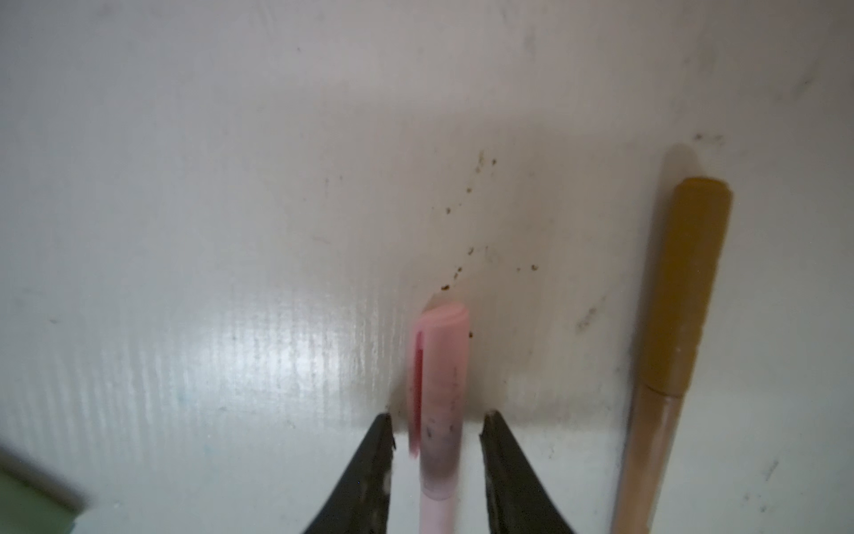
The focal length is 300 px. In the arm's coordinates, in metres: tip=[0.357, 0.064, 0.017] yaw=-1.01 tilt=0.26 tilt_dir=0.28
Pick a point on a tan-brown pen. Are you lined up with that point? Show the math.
Tan-brown pen: pixel (695, 228)
Going straight down, the gripper lands at: (434, 430)
Offset right in the image ~ 0.070 m
Offset up in the image ~ 0.059 m
Image right, in the arm's axes = (cos(yaw), sin(yaw)) = (cos(-1.01), sin(-1.01)) = (0.532, -0.847)
Image up, in the arm's axes = (-sin(yaw), cos(yaw)) = (0.847, 0.532)
Move = offset right * image right + offset up * image up = 0.070 * (0.532, -0.847) + 0.059 * (0.847, 0.532) = (0.087, -0.028) m
New position = tip + move = (0.357, 0.064) + (0.087, -0.028) = (0.444, 0.036) m
Distance to move = sqrt(0.087**2 + (-0.028)**2) = 0.091 m
Lined up (within 0.02 m)? 0.091 >= 0.02, so no
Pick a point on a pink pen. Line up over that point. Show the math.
Pink pen: pixel (440, 332)
Going straight down, the gripper lands at: (434, 430)
Offset right in the image ~ 0.002 m
Offset up in the image ~ 0.032 m
Image right, in the arm's axes = (cos(yaw), sin(yaw)) = (cos(-1.01), sin(-1.01)) = (0.532, -0.847)
Image up, in the arm's axes = (-sin(yaw), cos(yaw)) = (0.847, 0.532)
Move = offset right * image right + offset up * image up = 0.002 * (0.532, -0.847) + 0.032 * (0.847, 0.532) = (0.028, 0.015) m
New position = tip + move = (0.357, 0.064) + (0.028, 0.015) = (0.385, 0.079) m
Distance to move = sqrt(0.028**2 + 0.015**2) = 0.032 m
Already lined up (within 0.02 m)? 0.032 >= 0.02, so no
